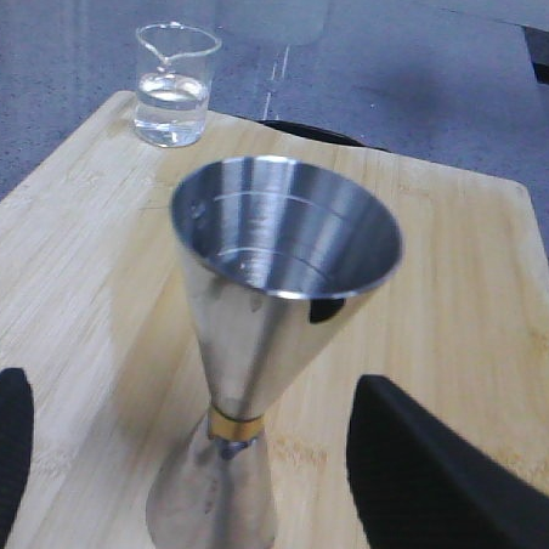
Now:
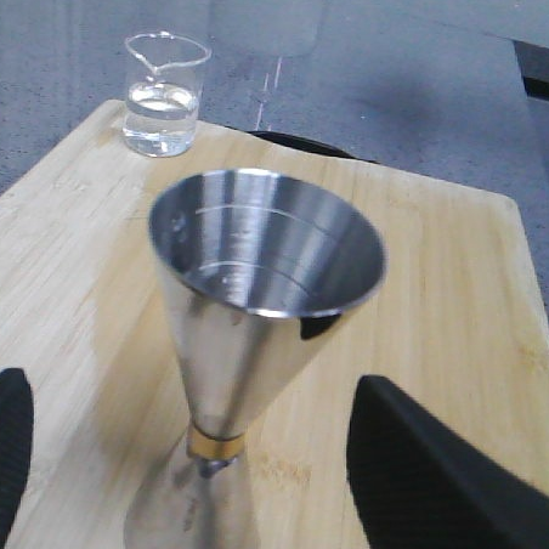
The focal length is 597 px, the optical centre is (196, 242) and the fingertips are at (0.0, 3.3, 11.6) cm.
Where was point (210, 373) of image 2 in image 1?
[231, 355]
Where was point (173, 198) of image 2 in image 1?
[193, 185]
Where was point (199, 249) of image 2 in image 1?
[218, 235]
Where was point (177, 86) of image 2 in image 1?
[188, 77]
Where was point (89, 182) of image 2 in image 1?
[101, 173]
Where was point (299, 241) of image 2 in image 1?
[316, 226]
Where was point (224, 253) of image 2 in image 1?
[242, 239]
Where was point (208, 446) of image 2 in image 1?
[228, 427]
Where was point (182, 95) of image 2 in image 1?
[192, 85]
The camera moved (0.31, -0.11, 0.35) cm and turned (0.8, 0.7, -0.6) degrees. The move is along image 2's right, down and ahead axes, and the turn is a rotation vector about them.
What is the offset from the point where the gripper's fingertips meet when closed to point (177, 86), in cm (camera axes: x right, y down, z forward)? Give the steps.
In image 1: (188, 77)
Lens distortion: small
With the camera's turn undone = (188, 77) rotated by (-0.8, -0.7, 0.6) degrees = (182, 86)
Parallax in x = 182 - 177 = 5 px, too small to triangulate
Depth: about 34.0 cm
Right of the camera = (x - centre x) * depth / focal length = (177 - 196) * 34.0 / 597 = -1.1 cm
Down from the camera = (y - centre y) * depth / focal length = (86 - 242) * 34.0 / 597 = -8.9 cm
From the fingertips = (right, down, depth) - fingertips = (-1.1, -8.9, 34.0) - (0.0, 3.3, 11.6) = (-1.1, -12.2, 22.4) cm
Would the fingertips close on that exact spot? no
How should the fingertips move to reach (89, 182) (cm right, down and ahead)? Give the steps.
In image 1: (101, 173)
Lens distortion: small
With the camera's turn undone = (101, 173) rotated by (-0.8, -0.7, 0.6) degrees = (94, 180)
Parallax in x = 94 - 89 = 5 px, too small to triangulate
Depth: about 33.4 cm
Right of the camera = (x - centre x) * depth / focal length = (89 - 196) * 33.4 / 597 = -6.0 cm
Down from the camera = (y - centre y) * depth / focal length = (182 - 242) * 33.4 / 597 = -3.4 cm
From the fingertips = (right, down, depth) - fingertips = (-6.0, -3.4, 33.4) - (0.0, 3.3, 11.6) = (-6.0, -6.7, 21.8) cm
Would the fingertips close on that exact spot? no
